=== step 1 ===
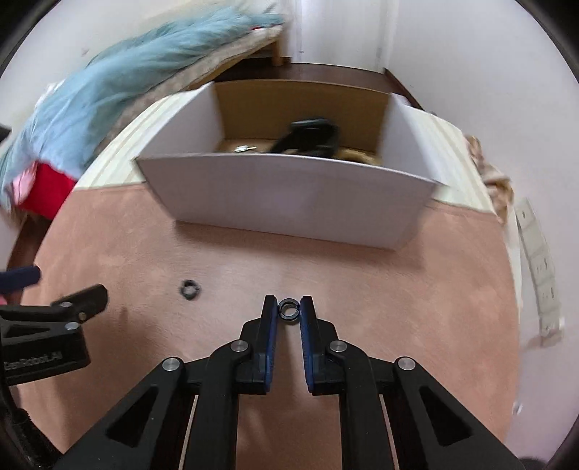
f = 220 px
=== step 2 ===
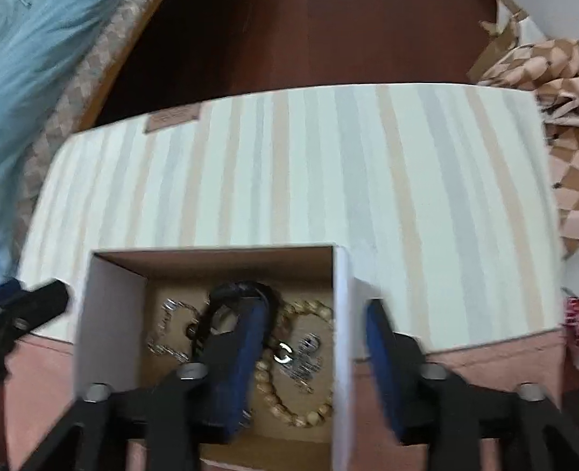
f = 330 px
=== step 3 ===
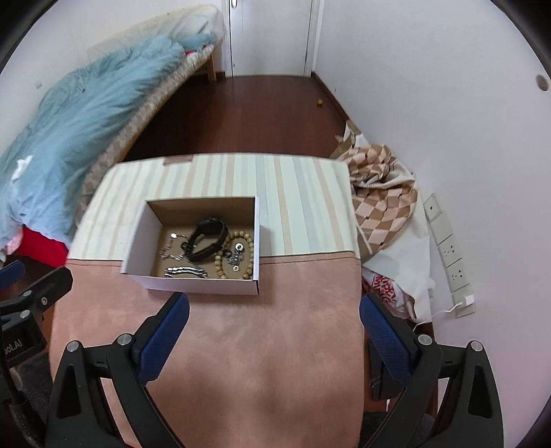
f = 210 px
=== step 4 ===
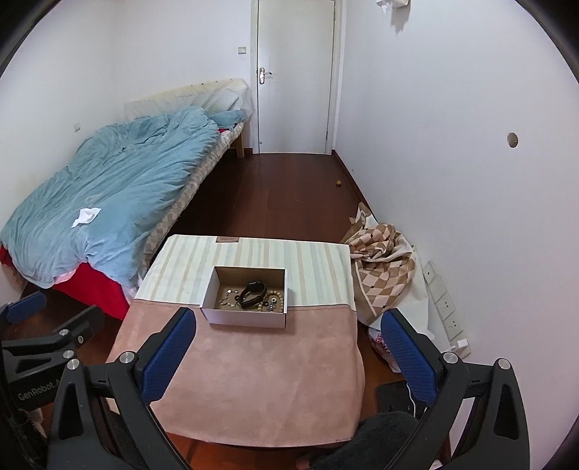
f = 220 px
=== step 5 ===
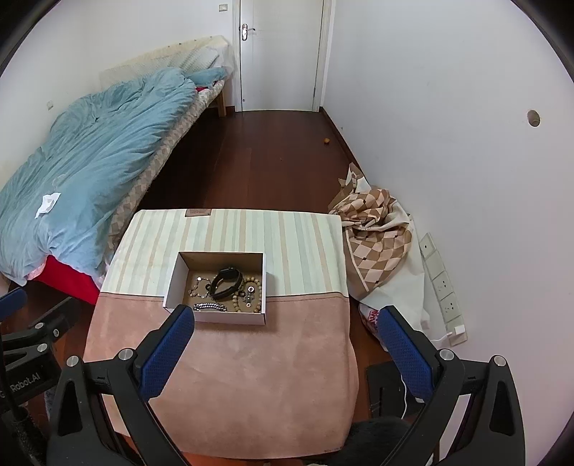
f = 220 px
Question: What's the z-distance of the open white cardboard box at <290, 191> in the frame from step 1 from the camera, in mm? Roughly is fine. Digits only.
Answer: 119

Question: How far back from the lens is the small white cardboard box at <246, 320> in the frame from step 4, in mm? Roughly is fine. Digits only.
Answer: 458

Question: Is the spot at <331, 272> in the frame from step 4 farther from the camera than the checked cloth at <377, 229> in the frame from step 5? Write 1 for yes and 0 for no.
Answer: 0

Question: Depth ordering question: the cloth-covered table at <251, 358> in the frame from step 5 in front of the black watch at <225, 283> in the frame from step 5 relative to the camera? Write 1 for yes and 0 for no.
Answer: 1

